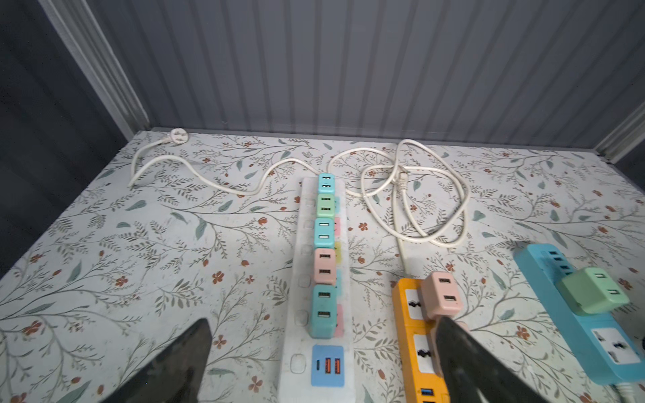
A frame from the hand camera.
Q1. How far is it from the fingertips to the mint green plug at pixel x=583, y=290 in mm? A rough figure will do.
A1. 363

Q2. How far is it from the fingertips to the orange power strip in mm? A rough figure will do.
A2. 211

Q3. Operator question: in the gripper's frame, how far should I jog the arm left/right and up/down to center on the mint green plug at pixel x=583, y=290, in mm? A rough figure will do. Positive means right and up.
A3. (314, -124)

